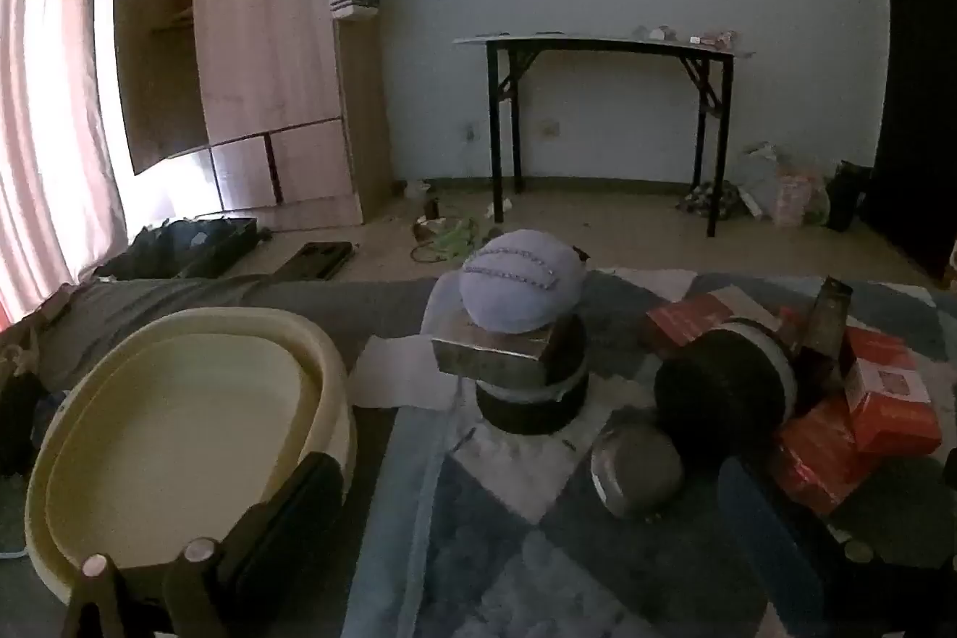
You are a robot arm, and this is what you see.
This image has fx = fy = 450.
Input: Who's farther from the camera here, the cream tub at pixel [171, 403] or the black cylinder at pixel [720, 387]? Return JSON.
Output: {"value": "cream tub"}
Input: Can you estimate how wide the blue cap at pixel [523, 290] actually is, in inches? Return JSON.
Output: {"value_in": 2.4}
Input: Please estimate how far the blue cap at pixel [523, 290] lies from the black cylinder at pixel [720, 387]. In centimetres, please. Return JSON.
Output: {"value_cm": 10.2}
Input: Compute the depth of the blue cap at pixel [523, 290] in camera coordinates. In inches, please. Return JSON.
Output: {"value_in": 7.7}
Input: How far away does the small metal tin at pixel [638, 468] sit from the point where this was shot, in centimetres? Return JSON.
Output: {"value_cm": 19.9}
